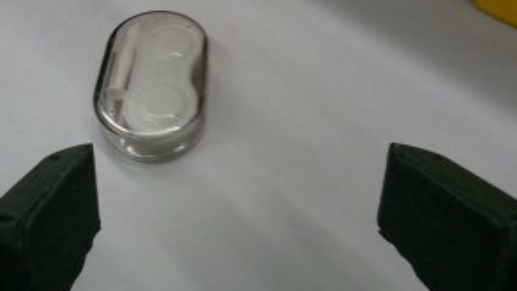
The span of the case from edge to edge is 40 mm.
